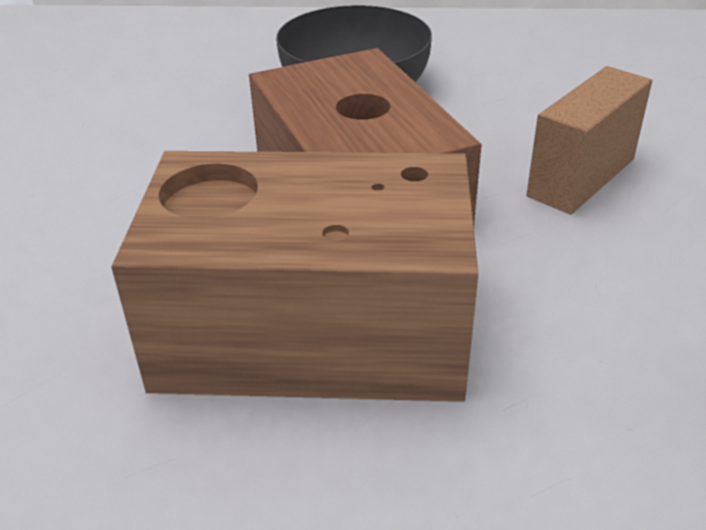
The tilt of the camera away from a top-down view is 51°.
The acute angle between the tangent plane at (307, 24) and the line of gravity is 5°.
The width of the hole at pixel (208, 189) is 4 centimetres.
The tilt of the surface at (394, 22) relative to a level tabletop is 84°.
